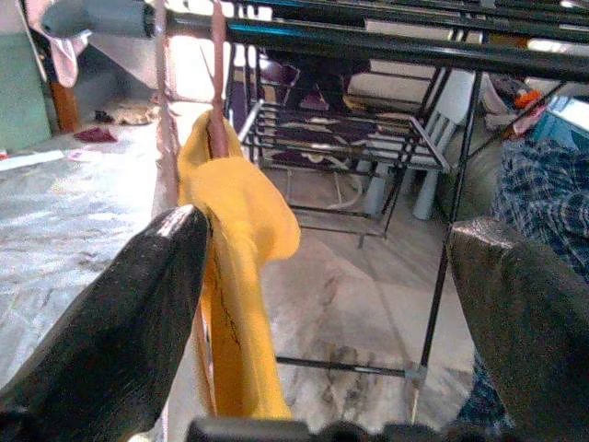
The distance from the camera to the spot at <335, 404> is 88.3 centimetres.
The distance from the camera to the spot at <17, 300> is 101.5 centimetres.
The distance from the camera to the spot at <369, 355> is 100.3 centimetres.
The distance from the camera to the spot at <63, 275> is 110.6 centimetres.
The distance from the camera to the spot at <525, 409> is 7.3 centimetres.
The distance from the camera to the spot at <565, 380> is 6.3 centimetres.
